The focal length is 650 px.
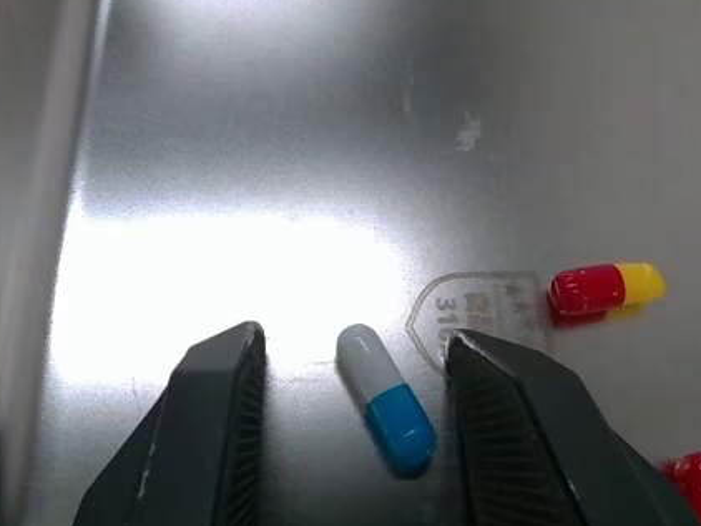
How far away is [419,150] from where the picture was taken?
12.2cm

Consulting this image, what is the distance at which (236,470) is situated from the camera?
6.8 cm

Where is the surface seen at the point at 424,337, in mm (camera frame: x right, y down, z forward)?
(12, 12, 106)

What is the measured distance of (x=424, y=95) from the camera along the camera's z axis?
0.128m

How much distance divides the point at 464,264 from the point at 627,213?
0.106 feet

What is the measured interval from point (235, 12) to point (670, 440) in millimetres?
113

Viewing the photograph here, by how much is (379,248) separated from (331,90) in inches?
1.37

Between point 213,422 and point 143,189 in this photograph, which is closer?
point 213,422

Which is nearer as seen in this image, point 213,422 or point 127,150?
point 213,422

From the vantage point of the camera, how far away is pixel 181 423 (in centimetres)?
6.9

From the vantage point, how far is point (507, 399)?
77 millimetres

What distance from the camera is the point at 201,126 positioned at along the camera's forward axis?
0.121 m

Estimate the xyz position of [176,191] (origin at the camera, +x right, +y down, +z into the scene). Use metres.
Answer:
(-0.031, -0.013, 0.115)

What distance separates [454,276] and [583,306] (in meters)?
0.021

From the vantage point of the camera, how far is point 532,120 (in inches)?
5.00

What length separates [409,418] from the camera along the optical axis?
0.318ft

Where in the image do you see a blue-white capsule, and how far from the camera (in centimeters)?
(384, 397), 9.9 centimeters

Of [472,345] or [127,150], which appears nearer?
[472,345]
